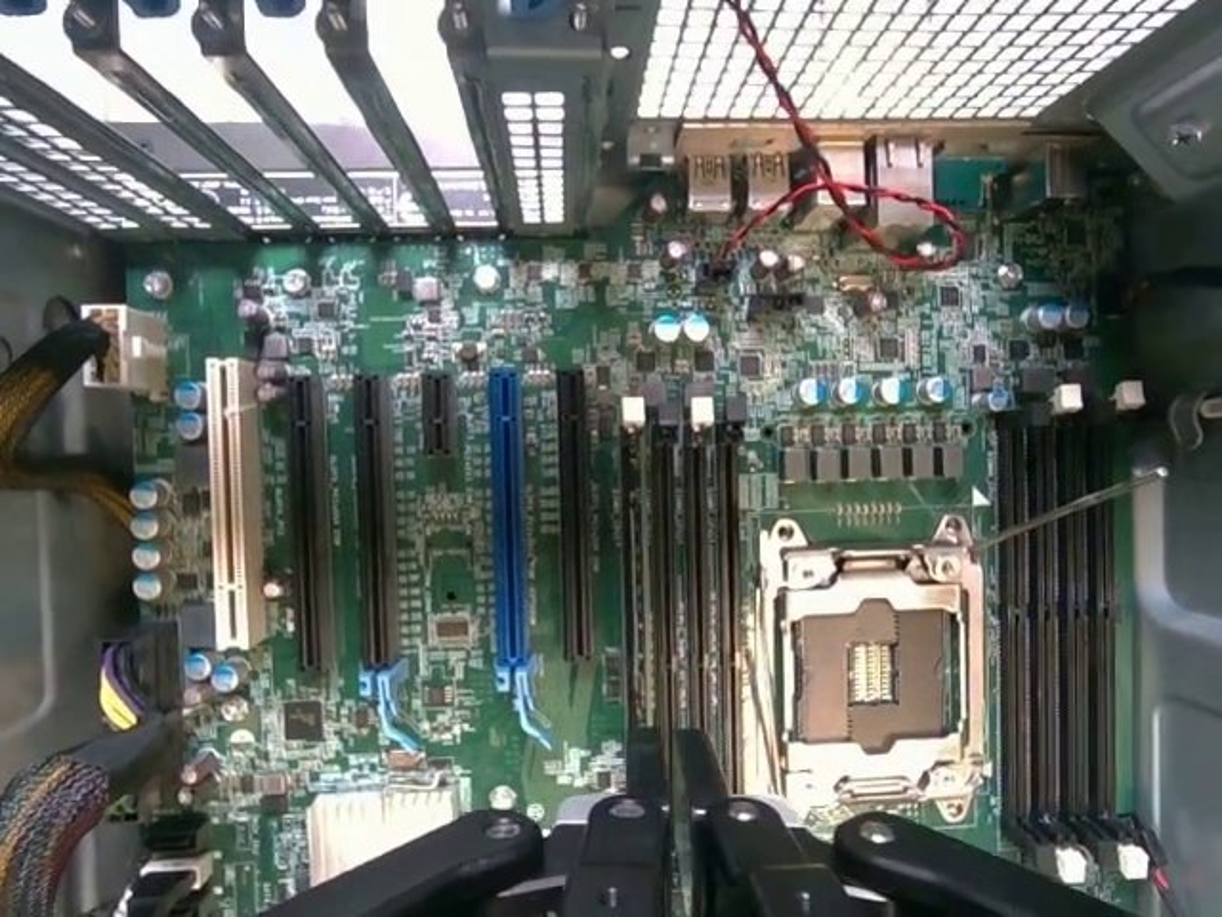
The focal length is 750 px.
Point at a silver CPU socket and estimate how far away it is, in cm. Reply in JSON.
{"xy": [875, 658], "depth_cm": 24.4}
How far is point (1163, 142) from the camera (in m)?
0.18
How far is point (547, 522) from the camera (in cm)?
23.8
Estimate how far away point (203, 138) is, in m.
0.16
